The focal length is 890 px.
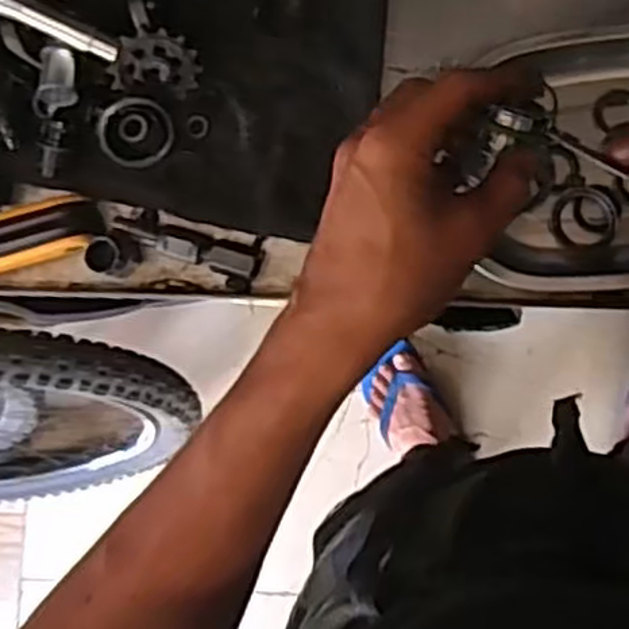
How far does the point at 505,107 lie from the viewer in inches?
16.15

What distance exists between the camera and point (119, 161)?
0.575 metres

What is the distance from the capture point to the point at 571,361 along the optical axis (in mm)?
1352

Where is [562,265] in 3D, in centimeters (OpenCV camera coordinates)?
(15.1, -2.9, 53.2)

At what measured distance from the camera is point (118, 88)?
0.571 metres

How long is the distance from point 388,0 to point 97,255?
242 mm

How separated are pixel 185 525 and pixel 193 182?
0.834 ft

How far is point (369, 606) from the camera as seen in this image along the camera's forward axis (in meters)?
0.462

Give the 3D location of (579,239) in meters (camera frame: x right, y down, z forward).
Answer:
(0.162, -0.045, 0.529)

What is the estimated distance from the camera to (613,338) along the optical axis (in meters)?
1.317

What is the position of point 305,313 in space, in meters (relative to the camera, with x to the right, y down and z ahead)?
(-0.003, -0.002, 0.386)

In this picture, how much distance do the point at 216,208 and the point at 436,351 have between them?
0.845 m

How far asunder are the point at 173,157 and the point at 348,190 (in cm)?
22.4

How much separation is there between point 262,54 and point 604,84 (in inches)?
8.62

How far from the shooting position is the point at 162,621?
15.27 inches

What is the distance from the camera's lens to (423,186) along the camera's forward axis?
37.1 centimetres

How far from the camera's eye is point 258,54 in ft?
1.860
